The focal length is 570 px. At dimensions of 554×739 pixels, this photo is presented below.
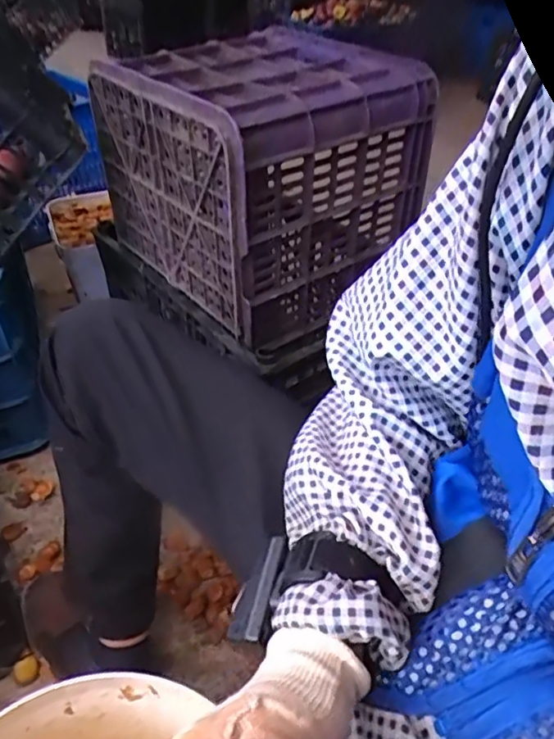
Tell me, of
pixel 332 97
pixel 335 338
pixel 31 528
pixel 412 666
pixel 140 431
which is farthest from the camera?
pixel 31 528

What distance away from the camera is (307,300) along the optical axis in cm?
76.9

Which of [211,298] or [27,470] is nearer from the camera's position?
[211,298]

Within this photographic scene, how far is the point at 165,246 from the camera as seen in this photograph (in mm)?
806

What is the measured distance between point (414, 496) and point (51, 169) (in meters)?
0.676

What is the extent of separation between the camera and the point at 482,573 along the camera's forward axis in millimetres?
313

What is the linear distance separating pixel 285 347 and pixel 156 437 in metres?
0.318

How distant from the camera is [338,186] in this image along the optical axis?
694 mm

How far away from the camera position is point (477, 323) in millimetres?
304

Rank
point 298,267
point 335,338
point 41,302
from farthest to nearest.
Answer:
point 41,302, point 298,267, point 335,338

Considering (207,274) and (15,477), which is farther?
(15,477)

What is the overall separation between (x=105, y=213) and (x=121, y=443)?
2.807 ft

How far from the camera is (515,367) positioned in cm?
17.5

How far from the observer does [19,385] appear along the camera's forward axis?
876 mm

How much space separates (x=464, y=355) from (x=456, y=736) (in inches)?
7.41

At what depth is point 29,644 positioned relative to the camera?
67.1cm

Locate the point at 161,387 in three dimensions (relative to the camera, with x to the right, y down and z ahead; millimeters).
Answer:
(-109, 17, 541)

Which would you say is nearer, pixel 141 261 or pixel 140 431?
pixel 140 431

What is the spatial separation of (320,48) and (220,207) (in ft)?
1.056

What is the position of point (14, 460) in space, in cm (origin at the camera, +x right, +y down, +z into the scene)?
(-43.1, 15.0, 93.4)

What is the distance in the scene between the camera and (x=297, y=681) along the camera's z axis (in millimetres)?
262

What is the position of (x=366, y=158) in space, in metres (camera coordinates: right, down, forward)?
(0.109, -0.256, 0.689)

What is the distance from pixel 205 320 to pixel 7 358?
31.8 centimetres
